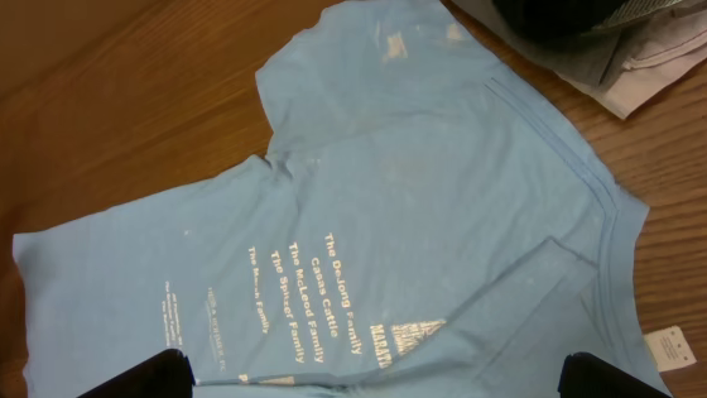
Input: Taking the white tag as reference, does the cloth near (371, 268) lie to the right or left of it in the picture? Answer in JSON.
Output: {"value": "left"}
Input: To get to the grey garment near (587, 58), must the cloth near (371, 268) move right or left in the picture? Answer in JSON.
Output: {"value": "right"}
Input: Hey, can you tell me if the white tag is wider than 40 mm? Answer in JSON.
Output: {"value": false}
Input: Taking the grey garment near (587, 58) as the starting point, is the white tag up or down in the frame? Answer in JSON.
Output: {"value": "down"}
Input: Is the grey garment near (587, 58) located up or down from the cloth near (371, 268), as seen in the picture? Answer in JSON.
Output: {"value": "up"}
